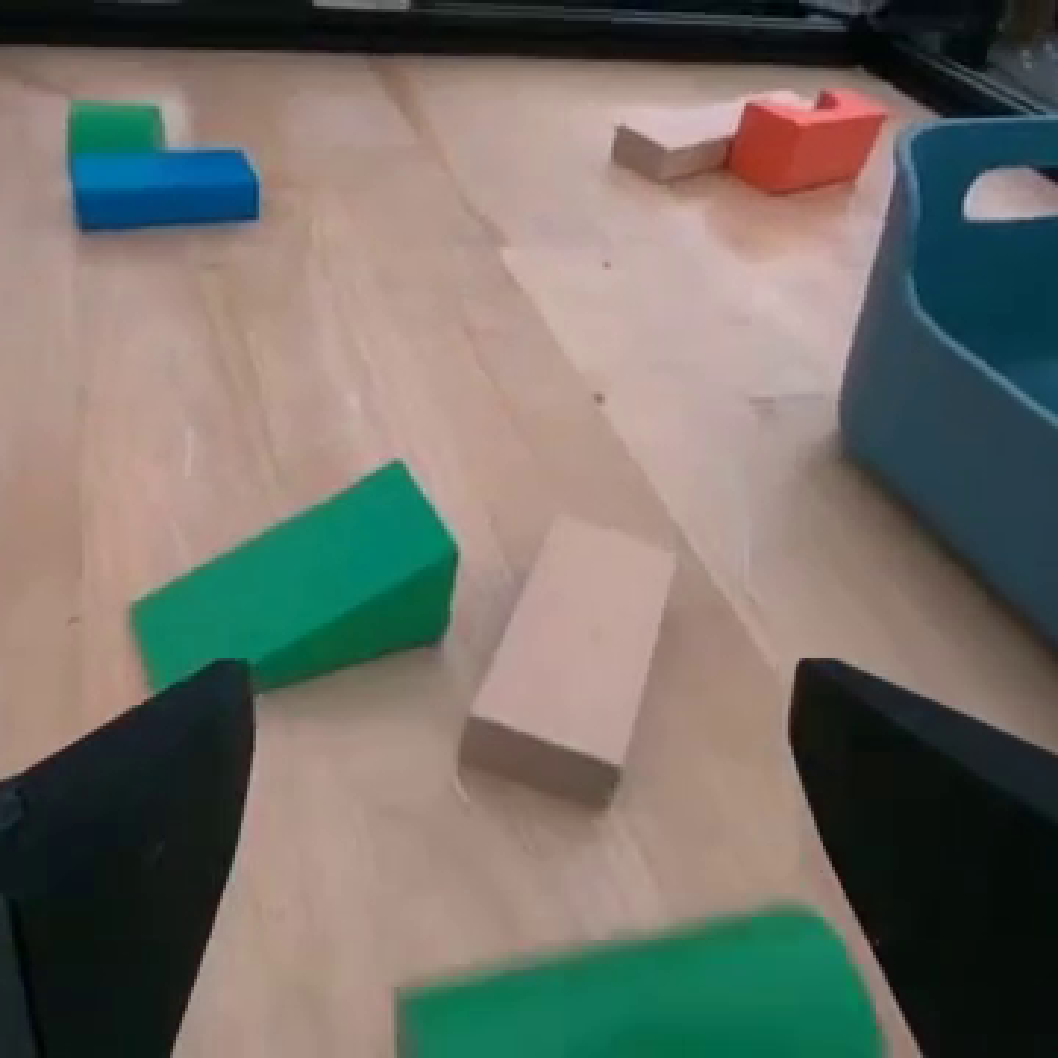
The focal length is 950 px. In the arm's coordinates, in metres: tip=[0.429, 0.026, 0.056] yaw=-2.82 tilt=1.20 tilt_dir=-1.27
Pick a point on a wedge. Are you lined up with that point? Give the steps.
Wedge: pixel (292, 615)
Going straight down, the gripper lands at: (469, 945)
Error right in the image ≈ -0.033 m
Error up in the image ≈ 0.055 m
Image right, in the arm's axes = (cos(yaw), sin(yaw)) = (cos(-2.82), sin(-2.82)) = (-0.949, -0.316)
Image up, in the arm's axes = (-sin(yaw), cos(yaw)) = (0.316, -0.949)
Move = error right * image right + error up * image up = -0.033 * (-0.949, -0.316) + 0.055 * (0.316, -0.949) = (0.049, -0.042) m
Target = tip + move = (0.429, 0.026) + (0.049, -0.042) = (0.478, -0.016) m
Length of the move = sqrt(0.049^2 + (-0.042)^2) = 0.065 m
Lined up (within 0.02 m)? 0.065 >= 0.02, so no
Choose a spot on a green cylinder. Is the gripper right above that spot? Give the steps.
Green cylinder: pixel (642, 994)
Going straight down, the gripper lands at: (469, 945)
Error right in the image ≈ 0.021 m
Error up in the image ≈ -0.016 m
Image right, in the arm's axes = (cos(yaw), sin(yaw)) = (cos(-2.82), sin(-2.82)) = (-0.949, -0.316)
Image up, in the arm's axes = (-sin(yaw), cos(yaw)) = (0.316, -0.949)
Move = error right * image right + error up * image up = 0.021 * (-0.949, -0.316) + (-0.016) * (0.316, -0.949) = (-0.025, 0.009) m
Target = tip + move = (0.429, 0.026) + (-0.025, 0.009) = (0.404, 0.035) m
Length of the move = sqrt((-0.025)^2 + 0.009^2) = 0.027 m
Lined up (within 0.02 m)? 0.027 >= 0.02, so no
